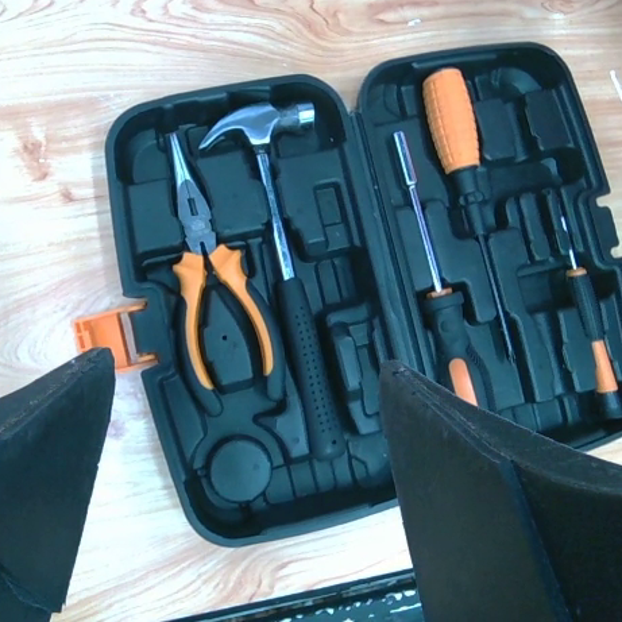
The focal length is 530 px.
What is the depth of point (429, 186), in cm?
32.7
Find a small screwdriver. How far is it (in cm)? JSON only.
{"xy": [579, 281], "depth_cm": 32.4}
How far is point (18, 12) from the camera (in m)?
0.321
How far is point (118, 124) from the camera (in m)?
0.290
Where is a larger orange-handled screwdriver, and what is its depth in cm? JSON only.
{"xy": [447, 103], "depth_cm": 32.0}
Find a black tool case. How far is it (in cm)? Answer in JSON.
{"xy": [252, 486], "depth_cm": 29.8}
